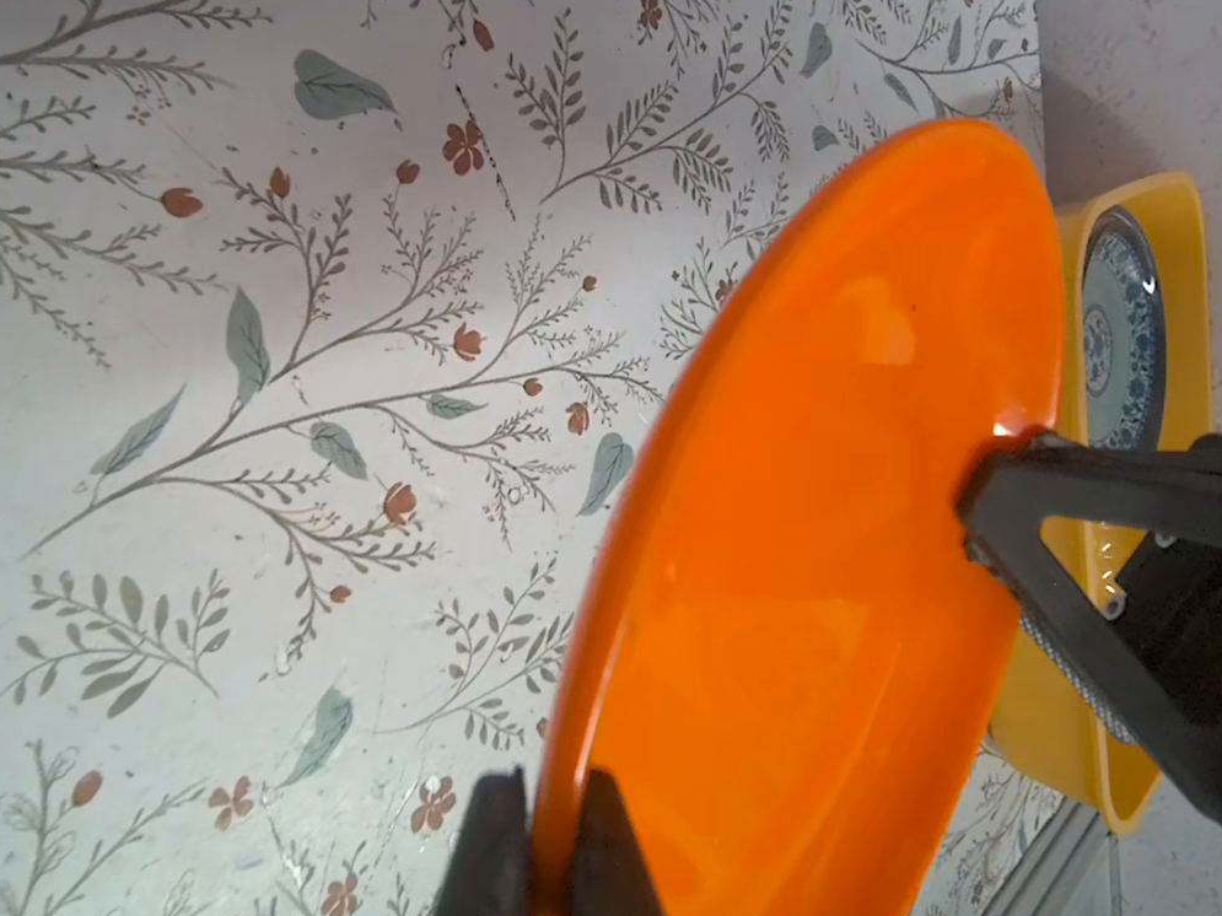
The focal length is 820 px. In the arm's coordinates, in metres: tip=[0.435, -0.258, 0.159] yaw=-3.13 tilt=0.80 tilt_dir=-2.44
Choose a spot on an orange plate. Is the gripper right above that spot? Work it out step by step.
Orange plate: pixel (798, 631)
Going straight down, the gripper lands at: (164, 559)
Gap right in the picture ≈ 0.071 m
Gap up in the picture ≈ 0.002 m
Picture right, in the arm's axes = (cos(yaw), sin(yaw)) = (cos(-3.13), sin(-3.13)) = (-1.000, -0.012)
Picture up, in the arm's axes = (-sin(yaw), cos(yaw)) = (0.012, -1.000)
Move = gap right × picture right + gap up × picture up = 0.071 × (-1.000, -0.012) + 0.002 × (0.012, -1.000) = (-0.071, -0.003) m
Target = tip + move = (0.435, -0.258) + (-0.071, -0.003) = (0.364, -0.261) m
Length of the move = √((-0.071)² + (-0.003)²) = 0.071 m
Lined up (within 0.02 m)? 0.071 ≥ 0.02, so no
